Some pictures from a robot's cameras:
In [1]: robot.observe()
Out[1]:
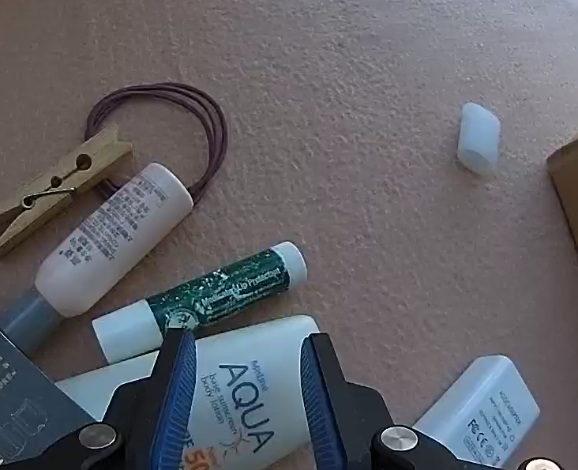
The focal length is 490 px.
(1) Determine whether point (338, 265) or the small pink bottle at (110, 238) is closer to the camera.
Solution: Checking point (338, 265) against the small pink bottle at (110, 238), the one with less depth is the small pink bottle at (110, 238).
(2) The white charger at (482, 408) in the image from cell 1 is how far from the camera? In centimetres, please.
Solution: Seen from the camera, the white charger at (482, 408) in the image from cell 1 lies at a depth of 15.7 cm.
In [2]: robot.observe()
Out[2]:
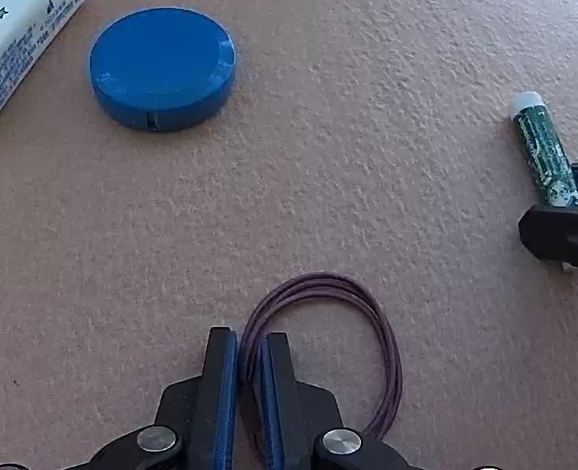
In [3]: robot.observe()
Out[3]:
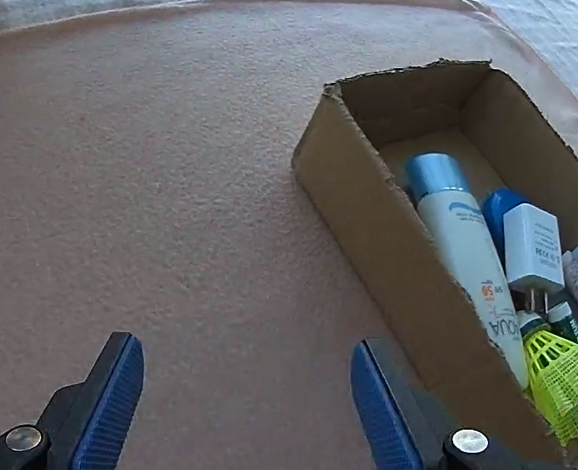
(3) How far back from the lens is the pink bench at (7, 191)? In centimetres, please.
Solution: The estimated depth of the pink bench at (7, 191) from the camera is 22.1 cm.
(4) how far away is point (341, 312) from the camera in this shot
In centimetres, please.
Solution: Point (341, 312) has a depth from the camera of 24.8 cm.
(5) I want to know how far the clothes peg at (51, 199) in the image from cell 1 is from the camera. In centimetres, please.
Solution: Measured from the camera, the clothes peg at (51, 199) in the image from cell 1 is 13.9 cm away.
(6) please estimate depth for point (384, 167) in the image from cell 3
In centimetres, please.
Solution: Along the camera's viewing axis, point (384, 167) in the image from cell 3 is 21.6 cm out.
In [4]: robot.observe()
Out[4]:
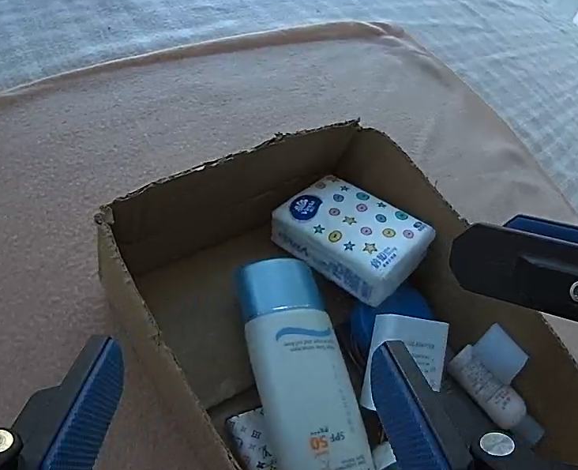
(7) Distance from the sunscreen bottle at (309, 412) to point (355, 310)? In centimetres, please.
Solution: The estimated distance from the sunscreen bottle at (309, 412) to point (355, 310) is 7.3 cm.
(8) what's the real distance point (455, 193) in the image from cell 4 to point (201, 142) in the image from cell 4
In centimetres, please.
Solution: The distance of point (455, 193) in the image from cell 4 from point (201, 142) in the image from cell 4 is about 19.9 cm.
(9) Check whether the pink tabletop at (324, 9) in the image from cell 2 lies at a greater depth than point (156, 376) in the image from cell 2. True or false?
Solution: true
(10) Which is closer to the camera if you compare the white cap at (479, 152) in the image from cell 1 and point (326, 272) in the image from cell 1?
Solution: Of point (326, 272) in the image from cell 1 and the white cap at (479, 152) in the image from cell 1, the one nearer the lens is point (326, 272) in the image from cell 1.
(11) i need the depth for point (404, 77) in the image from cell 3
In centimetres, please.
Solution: Point (404, 77) in the image from cell 3 sits 27.2 cm from the camera.
